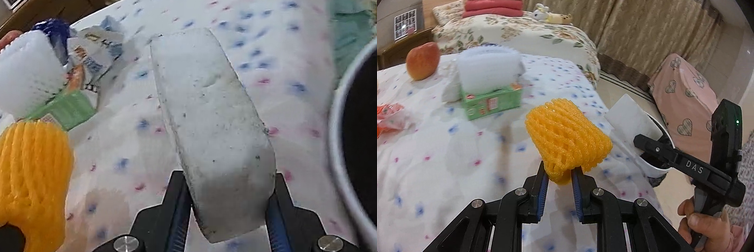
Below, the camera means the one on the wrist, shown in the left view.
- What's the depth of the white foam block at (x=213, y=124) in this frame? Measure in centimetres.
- In camera coordinates, the white foam block at (x=213, y=124) has a depth of 10.0 cm.
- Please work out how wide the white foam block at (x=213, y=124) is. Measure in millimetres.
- To grasp the white foam block at (x=213, y=124), the gripper must open about 27 mm.
